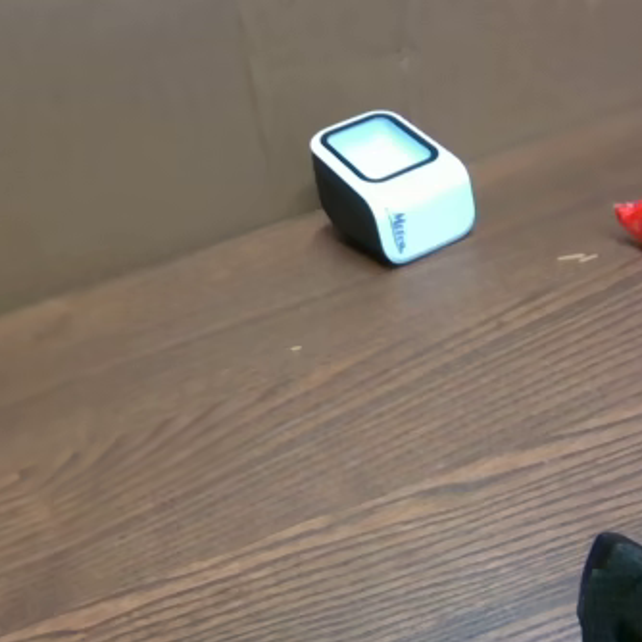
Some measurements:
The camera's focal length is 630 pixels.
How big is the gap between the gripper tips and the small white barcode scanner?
42.7 centimetres
